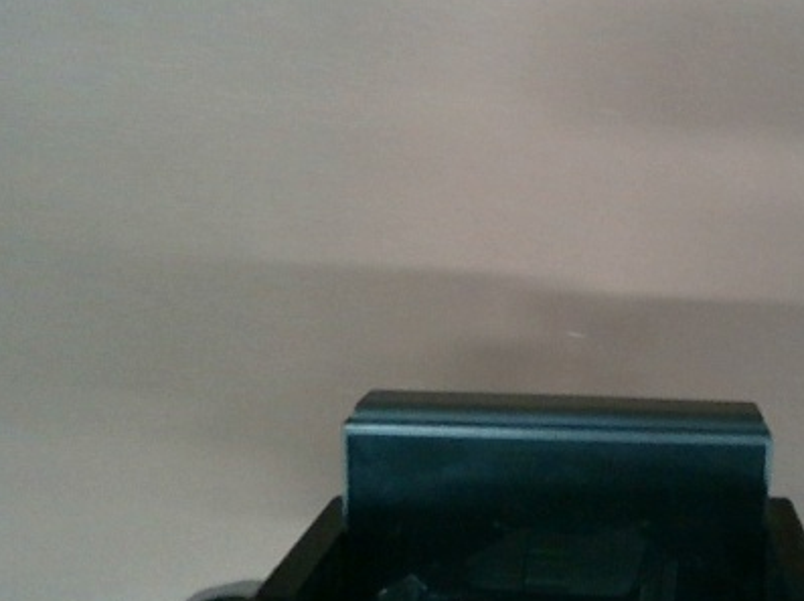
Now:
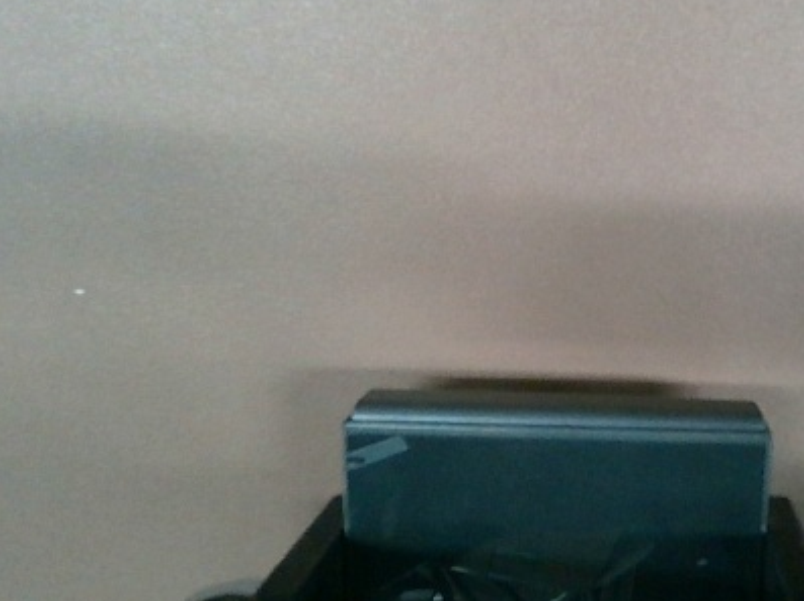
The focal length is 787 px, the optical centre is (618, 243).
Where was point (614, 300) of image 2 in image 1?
out of view
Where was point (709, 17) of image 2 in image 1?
out of view
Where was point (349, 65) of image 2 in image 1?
[797, 180]
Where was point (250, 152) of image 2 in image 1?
[716, 239]
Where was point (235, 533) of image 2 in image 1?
hidden
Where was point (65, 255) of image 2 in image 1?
[577, 306]
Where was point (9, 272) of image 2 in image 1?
[537, 316]
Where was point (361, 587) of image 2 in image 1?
on the gripper
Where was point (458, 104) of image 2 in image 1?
out of view
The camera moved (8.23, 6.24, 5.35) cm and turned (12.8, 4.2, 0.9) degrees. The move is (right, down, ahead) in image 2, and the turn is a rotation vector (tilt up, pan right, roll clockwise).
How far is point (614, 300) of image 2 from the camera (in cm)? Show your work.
Match in image 1: out of view, so can't triangulate
Estimated depth ~ 16.0 cm
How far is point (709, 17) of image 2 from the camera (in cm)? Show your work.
Match in image 1: out of view, so can't triangulate
Estimated depth ~ 15.1 cm
